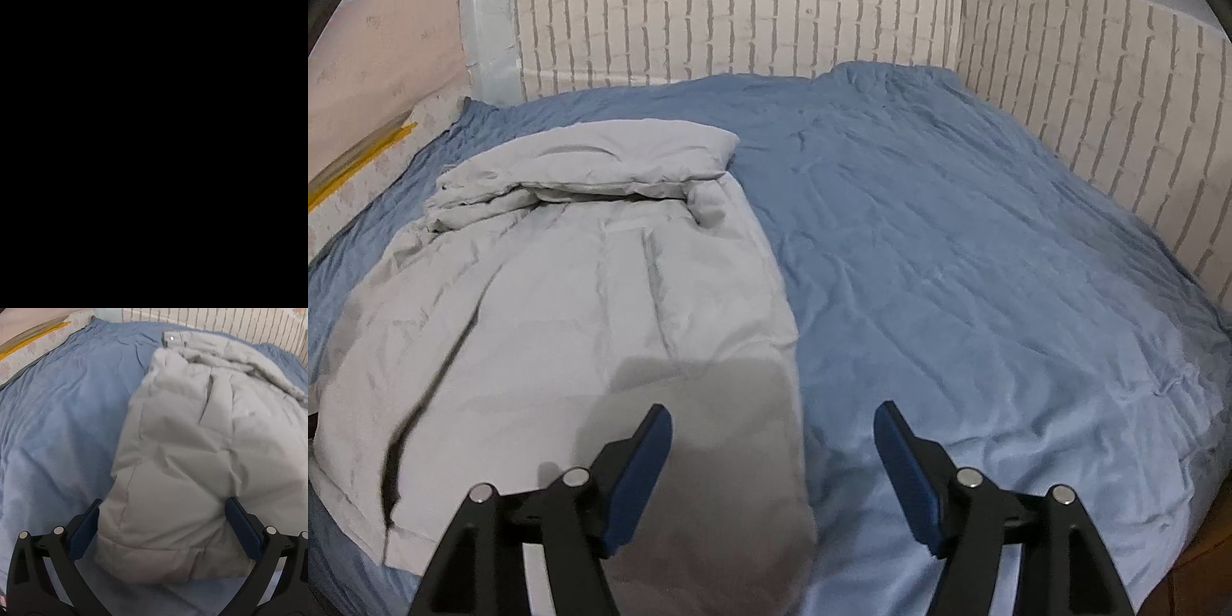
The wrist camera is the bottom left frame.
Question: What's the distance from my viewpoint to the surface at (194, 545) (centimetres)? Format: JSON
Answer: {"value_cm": 8.7}

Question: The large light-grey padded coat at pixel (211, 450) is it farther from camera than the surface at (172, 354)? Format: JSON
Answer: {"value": false}

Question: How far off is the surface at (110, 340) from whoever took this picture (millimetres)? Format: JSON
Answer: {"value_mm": 457}

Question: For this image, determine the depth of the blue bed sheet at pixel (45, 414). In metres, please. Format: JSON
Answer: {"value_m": 0.175}

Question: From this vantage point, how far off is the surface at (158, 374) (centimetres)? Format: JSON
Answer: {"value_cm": 17.0}

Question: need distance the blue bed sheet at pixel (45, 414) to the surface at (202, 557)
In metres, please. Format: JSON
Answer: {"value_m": 0.264}

